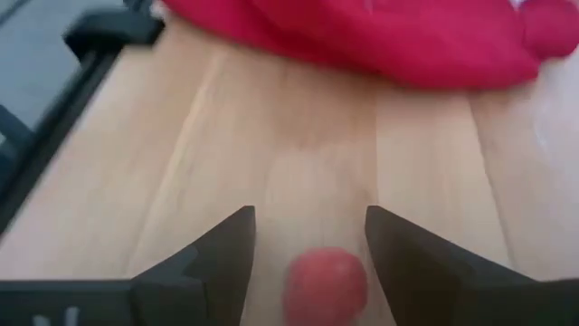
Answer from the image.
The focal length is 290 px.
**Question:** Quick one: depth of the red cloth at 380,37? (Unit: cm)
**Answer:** Depth: 13 cm.

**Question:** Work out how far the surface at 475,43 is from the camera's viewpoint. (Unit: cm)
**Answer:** About 14 cm from the camera.

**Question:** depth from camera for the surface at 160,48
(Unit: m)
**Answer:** The depth is 0.18 m.

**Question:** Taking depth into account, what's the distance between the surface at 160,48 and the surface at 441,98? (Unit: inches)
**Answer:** I get 6 in.

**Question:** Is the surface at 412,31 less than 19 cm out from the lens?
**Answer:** yes

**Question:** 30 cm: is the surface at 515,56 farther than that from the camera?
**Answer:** no

